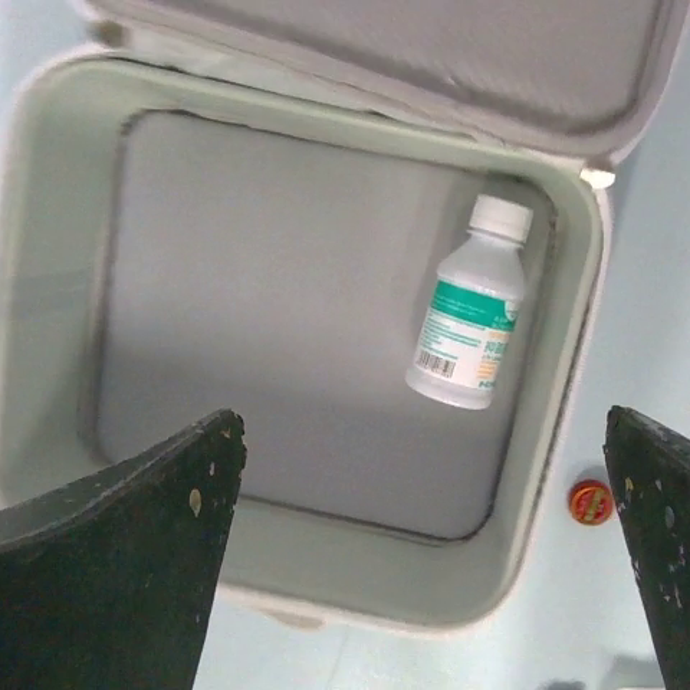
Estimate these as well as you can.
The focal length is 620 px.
fingertip plane to the white bottle = 127 millimeters
the case z distance from camera = 327 millimeters
lateral correction for the white bottle = right
sideways alignment to the case = left: 89 millimeters
